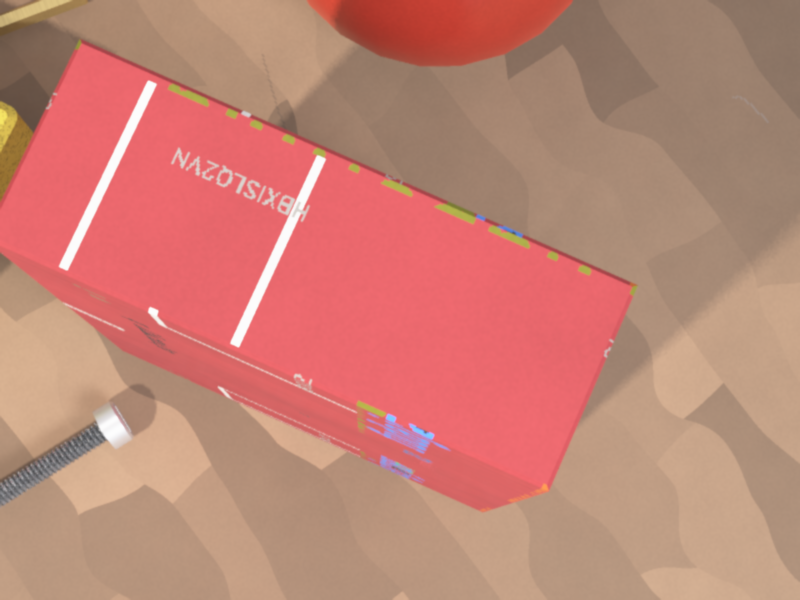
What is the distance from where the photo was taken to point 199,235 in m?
0.299

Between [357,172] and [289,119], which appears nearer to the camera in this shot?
[357,172]

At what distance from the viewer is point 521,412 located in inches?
11.64

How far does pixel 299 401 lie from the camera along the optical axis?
0.352m

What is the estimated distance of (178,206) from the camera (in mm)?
299

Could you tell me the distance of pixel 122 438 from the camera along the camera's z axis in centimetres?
45.8

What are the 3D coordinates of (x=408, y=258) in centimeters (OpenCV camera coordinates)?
(0.1, -0.7, 29.9)

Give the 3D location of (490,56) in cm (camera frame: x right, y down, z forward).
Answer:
(2.2, -6.0, 44.7)

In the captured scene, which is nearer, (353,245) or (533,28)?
(353,245)

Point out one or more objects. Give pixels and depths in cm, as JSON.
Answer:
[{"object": "box", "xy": [309, 283], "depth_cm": 29.8}]

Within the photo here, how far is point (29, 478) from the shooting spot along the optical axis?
1.501 ft

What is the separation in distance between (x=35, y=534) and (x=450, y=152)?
146 millimetres

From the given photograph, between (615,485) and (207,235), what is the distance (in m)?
0.199

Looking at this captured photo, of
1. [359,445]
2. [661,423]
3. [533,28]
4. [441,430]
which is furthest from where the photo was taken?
[661,423]

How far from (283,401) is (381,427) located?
0.058 meters

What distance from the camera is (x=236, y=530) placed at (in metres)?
0.464

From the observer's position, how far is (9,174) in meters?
0.461

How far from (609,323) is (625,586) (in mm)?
182
